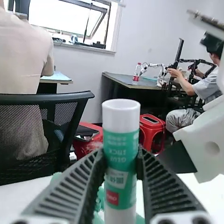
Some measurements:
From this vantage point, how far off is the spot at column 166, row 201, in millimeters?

91 millimeters.

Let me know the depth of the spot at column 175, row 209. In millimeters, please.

87 millimeters.

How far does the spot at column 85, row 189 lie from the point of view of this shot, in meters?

0.097 meters.

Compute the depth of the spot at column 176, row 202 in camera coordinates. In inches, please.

3.5 inches.

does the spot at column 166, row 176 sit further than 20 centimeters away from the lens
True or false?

False.

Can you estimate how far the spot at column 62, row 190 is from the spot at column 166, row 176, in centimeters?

4.9 centimeters.

